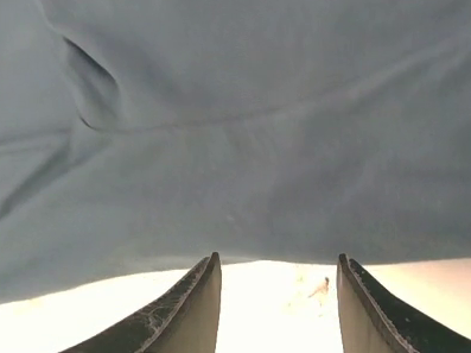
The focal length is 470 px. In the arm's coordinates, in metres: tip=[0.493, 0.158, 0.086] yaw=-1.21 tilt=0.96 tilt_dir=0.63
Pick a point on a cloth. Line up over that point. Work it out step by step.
Cloth: pixel (384, 89)
Going straight down, the gripper lands at: (333, 256)
Offset right in the image ≈ 0.026 m
Offset up in the image ≈ 0.074 m
Image right, in the arm's axes = (cos(yaw), sin(yaw)) = (cos(-1.21), sin(-1.21)) = (0.353, -0.936)
Image up, in the arm's axes = (-sin(yaw), cos(yaw)) = (0.936, 0.353)
Move = offset right × image right + offset up × image up = 0.026 × (0.353, -0.936) + 0.074 × (0.936, 0.353) = (0.078, 0.002) m
New position = tip + move = (0.493, 0.158) + (0.078, 0.002) = (0.571, 0.160) m
Distance to move = √(0.078² + 0.002²) = 0.078 m
Lined up before moving (within 0.02 m)? 0.078 ≥ 0.02, so no
